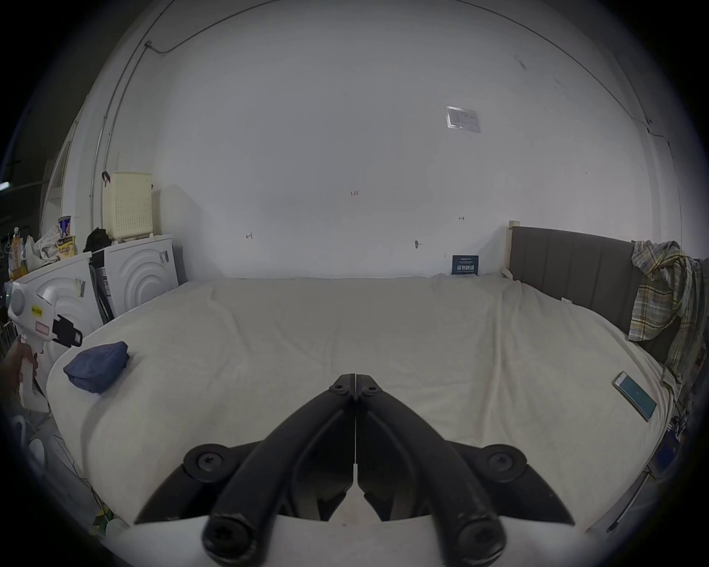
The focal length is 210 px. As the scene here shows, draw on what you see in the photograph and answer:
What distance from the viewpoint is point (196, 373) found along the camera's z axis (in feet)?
1.141

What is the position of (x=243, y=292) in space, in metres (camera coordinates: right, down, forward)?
(-0.501, 0.038, 0.870)

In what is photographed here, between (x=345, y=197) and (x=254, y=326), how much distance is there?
0.828 meters

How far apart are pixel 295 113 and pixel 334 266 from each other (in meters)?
0.973

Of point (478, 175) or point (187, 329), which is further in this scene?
point (478, 175)

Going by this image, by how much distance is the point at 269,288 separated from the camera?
91.6cm

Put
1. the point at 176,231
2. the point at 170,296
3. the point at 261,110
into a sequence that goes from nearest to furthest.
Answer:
1. the point at 170,296
2. the point at 261,110
3. the point at 176,231

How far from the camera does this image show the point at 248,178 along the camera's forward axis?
3.519ft

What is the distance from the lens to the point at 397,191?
3.478 ft

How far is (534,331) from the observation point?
0.443m

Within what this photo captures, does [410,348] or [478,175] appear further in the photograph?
[478,175]

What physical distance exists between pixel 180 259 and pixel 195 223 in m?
0.327

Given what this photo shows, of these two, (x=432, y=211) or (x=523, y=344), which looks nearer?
(x=523, y=344)

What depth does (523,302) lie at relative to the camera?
2.026ft

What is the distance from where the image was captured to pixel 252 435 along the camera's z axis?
237 millimetres

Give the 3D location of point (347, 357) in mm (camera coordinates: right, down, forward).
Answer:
(-15, 161, 440)

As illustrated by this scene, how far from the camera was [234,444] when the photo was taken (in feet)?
0.702

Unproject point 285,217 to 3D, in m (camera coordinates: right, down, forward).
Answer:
(-0.397, -0.378, 1.129)

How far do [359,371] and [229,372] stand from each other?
27.7 cm

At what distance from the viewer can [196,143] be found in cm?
99.6

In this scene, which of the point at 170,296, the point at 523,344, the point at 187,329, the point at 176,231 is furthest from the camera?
the point at 176,231

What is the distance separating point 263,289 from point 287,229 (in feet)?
1.370

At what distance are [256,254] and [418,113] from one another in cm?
129.2
